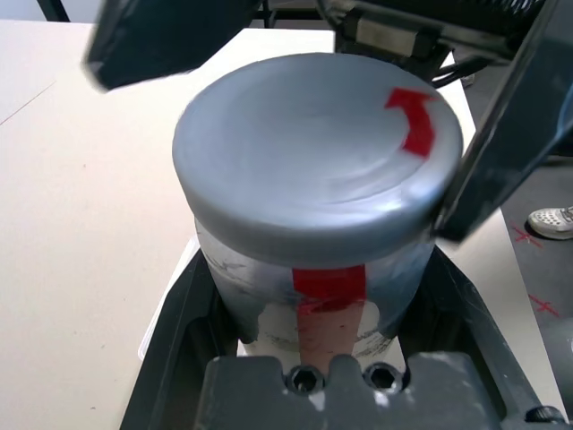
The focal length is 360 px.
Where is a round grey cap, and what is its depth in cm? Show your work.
Position in the image: (317, 160)
Edges: (174, 160), (458, 160)
Size in pixels = 458 - 174 = 284 px
Real size ≈ 5.6 cm
Depth = focal length · real size / size in pixels = 360 · 5.6 / 284 = 7.1 cm
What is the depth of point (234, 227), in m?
0.065
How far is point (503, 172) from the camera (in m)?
0.062
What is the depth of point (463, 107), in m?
0.466
